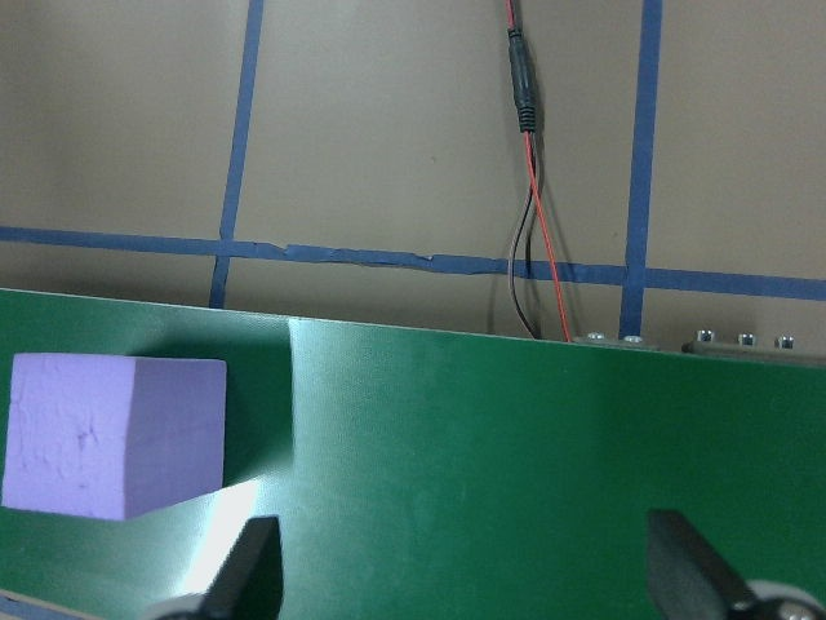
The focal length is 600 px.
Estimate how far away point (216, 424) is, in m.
0.27
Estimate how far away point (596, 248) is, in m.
0.31
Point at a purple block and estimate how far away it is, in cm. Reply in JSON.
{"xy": [116, 438], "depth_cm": 22.1}
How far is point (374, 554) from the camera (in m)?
0.25
